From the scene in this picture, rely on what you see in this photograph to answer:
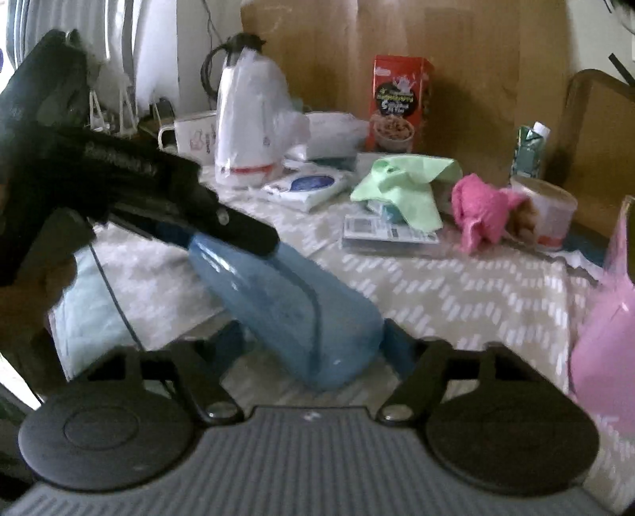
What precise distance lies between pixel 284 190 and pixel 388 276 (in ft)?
0.525

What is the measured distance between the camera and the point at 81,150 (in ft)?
0.266

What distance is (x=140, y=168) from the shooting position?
93 millimetres

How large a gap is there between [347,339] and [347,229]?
5.05 inches

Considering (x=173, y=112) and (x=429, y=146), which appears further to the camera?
(x=173, y=112)

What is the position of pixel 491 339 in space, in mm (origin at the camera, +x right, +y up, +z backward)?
(104, -49, -138)

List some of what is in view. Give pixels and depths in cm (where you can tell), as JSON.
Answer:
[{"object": "mug", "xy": [195, 135], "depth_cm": 42.2}, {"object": "open pink box", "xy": [607, 318]}, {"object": "green cloth", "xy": [405, 187], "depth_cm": 25.2}, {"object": "blue see-through plastic container", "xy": [286, 302]}]

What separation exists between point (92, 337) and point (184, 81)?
0.813 m

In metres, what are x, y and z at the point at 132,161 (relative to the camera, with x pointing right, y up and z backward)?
(-0.064, 0.033, -0.090)

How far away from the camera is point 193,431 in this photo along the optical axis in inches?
1.86

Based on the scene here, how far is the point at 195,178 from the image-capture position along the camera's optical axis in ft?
0.349

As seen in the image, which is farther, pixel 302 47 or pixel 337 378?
pixel 302 47

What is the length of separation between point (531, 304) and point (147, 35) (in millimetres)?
1200

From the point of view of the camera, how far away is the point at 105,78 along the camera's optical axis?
62.6cm

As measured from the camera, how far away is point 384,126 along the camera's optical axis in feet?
1.391

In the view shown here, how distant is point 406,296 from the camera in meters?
0.174

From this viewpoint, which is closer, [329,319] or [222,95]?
[329,319]

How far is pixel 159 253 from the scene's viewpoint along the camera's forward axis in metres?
0.224
